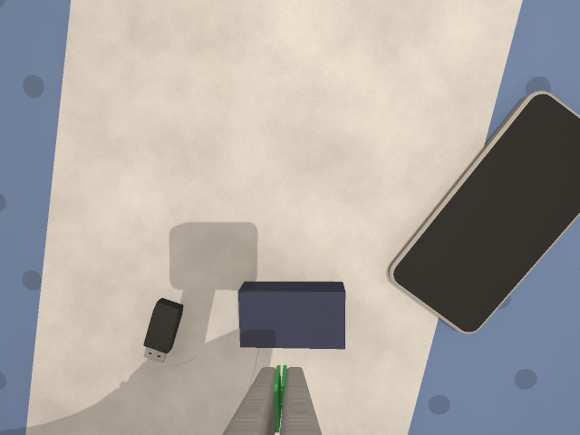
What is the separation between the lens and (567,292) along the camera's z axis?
0.780 feet

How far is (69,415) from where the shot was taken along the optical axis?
10.64 inches

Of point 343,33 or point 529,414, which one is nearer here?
point 343,33

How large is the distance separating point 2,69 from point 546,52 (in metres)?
0.34

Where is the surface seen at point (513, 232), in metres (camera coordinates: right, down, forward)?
(0.134, 0.009, 0.225)

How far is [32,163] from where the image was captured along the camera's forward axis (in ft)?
0.82

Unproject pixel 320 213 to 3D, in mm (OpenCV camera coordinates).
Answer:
(19, -3, 239)

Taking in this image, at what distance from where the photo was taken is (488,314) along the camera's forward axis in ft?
0.76

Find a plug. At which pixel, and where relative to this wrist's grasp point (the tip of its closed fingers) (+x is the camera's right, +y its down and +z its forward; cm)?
(162, 329), offset (-8.1, 1.0, 10.7)

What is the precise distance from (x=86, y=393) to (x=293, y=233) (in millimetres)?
188

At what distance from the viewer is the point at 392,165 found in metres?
0.23

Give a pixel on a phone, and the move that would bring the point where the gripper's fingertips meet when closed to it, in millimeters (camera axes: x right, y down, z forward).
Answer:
(497, 217), offset (127, -63, 84)

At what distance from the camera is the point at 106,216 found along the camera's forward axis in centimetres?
24.9

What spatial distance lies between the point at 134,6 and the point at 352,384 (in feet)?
0.92

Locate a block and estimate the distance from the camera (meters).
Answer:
[292, 314], 0.227 meters

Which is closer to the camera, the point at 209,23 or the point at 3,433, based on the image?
the point at 209,23

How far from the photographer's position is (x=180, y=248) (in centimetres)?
24.8

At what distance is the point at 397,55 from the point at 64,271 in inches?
10.13

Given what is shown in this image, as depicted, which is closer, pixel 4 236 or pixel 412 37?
pixel 412 37

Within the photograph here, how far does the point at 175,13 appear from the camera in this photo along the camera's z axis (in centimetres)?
22.9
